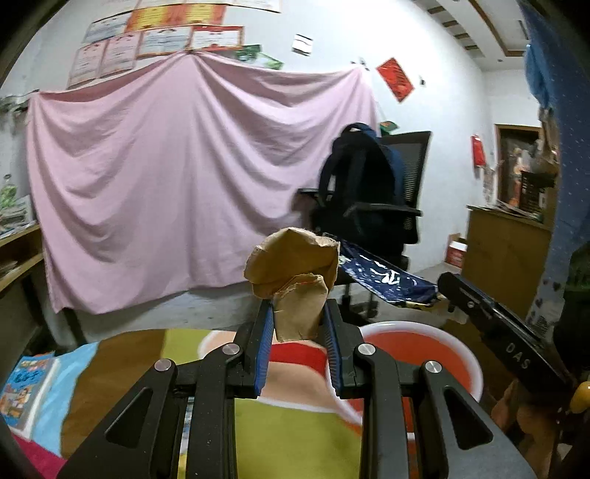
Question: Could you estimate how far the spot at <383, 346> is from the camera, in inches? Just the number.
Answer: 16.2

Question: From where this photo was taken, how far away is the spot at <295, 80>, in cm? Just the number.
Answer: 91.0

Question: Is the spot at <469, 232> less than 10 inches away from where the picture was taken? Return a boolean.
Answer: False

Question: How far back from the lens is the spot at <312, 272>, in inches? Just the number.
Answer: 4.6

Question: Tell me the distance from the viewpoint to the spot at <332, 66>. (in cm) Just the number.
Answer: 100.0

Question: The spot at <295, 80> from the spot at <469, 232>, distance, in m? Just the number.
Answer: 1.073

